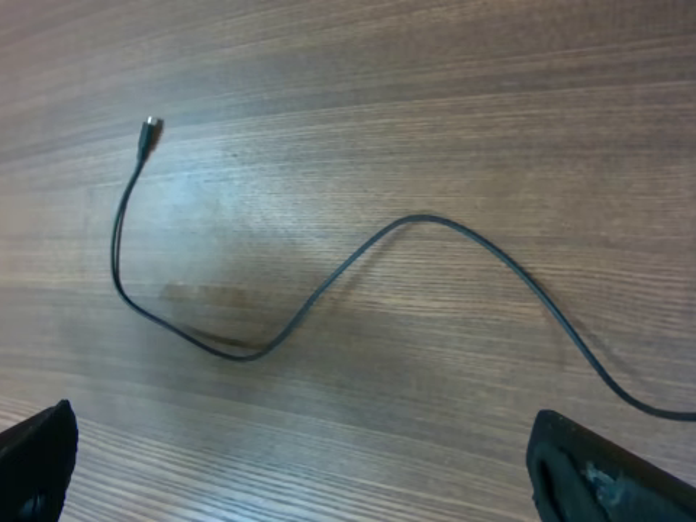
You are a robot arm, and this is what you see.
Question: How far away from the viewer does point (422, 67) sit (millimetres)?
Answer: 340 millimetres.

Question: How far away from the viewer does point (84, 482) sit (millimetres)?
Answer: 412 millimetres.

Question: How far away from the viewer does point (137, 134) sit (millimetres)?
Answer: 425 millimetres.

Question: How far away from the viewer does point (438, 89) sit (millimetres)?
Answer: 335 millimetres.

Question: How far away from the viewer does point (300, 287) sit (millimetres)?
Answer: 356 millimetres.

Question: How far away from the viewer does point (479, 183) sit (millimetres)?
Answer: 321 millimetres.

